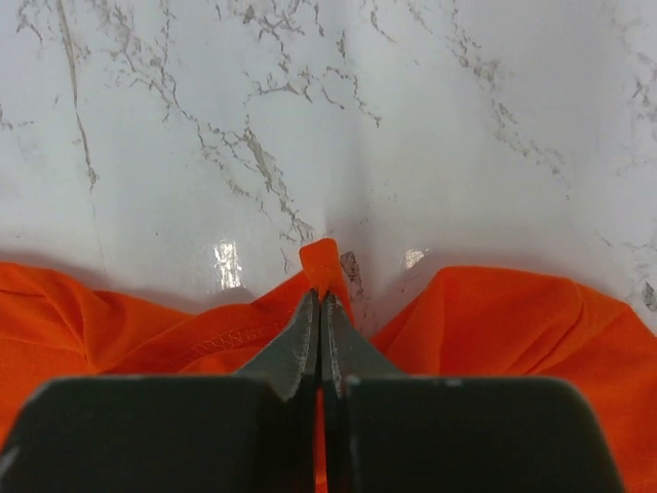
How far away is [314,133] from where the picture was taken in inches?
6.61

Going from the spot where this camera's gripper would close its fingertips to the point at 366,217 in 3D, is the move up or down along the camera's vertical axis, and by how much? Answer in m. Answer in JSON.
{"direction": "up", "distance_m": 0.034}

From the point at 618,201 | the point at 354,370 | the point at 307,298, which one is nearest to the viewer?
the point at 354,370

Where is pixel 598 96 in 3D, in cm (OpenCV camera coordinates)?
(10.9, -6.1, 15.9)

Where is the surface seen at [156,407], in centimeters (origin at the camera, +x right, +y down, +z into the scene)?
(-1.4, 1.3, 3.2)

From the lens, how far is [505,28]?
15.8 centimetres

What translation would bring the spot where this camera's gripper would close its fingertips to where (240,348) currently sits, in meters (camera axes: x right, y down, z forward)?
(-0.035, 0.022, 0.021)

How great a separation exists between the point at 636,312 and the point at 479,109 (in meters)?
0.11

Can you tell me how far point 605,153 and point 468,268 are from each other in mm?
74

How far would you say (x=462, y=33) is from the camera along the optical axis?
15.9 cm

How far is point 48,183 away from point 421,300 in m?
0.17

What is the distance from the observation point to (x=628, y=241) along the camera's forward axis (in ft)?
0.55

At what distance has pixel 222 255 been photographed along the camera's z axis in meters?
0.18

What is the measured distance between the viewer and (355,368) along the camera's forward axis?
0.267ft

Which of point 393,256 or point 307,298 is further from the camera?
point 393,256

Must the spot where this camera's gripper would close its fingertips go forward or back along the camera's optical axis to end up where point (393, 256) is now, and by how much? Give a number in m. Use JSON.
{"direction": "forward", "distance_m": 0.025}

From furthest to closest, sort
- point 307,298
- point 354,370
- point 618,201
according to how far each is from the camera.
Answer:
point 618,201
point 307,298
point 354,370

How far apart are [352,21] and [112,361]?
6.76 inches

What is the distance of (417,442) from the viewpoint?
0.100ft

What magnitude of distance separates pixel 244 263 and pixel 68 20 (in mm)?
127

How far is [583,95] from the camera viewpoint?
0.523ft

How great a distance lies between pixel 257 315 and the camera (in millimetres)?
172

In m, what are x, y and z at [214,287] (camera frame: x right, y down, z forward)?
(-0.051, 0.018, 0.180)

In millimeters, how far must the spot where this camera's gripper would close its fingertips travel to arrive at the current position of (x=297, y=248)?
35

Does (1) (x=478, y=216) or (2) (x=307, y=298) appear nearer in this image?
(2) (x=307, y=298)

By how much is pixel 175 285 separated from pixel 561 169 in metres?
0.17
